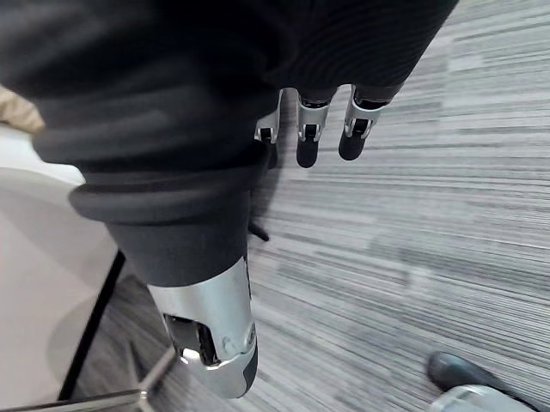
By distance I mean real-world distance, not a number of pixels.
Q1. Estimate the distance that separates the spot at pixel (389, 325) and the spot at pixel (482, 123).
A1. 460 mm.

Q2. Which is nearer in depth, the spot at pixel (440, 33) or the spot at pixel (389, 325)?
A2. The spot at pixel (389, 325).

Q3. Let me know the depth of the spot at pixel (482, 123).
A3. 534 mm.

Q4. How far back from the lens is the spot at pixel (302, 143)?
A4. 165 mm.

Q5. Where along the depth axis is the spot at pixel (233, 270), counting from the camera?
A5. 73 mm.

